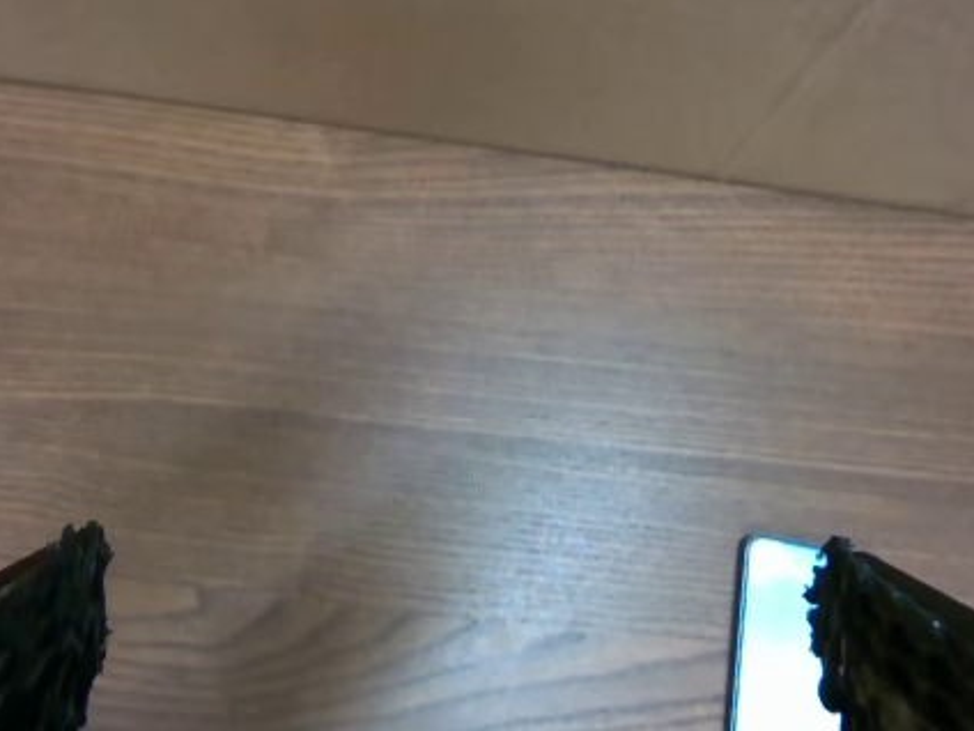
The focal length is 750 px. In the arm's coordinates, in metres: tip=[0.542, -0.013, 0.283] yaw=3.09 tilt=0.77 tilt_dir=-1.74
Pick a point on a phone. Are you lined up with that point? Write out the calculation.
Phone: pixel (777, 637)
Going straight down, the gripper lands at: (398, 565)
Offset right in the picture ~ 0.187 m
Offset up in the picture ~ -0.033 m
Picture right, in the arm's axes = (cos(yaw), sin(yaw)) = (cos(3.09), sin(3.09)) = (-0.999, 0.052)
Picture up, in the arm's axes = (-sin(yaw), cos(yaw)) = (-0.052, -0.999)
Move = offset right * picture right + offset up * picture up = 0.187 * (-0.999, 0.052) + (-0.033) * (-0.052, -0.999) = (-0.185, 0.043) m
Goal = tip + move = (0.542, -0.013) + (-0.185, 0.043) = (0.357, 0.030) m
Length of the move = sqrt((-0.185)**2 + 0.043**2) = 0.190 m
Lined up (within 0.02 m)? 0.190 >= 0.02, so no
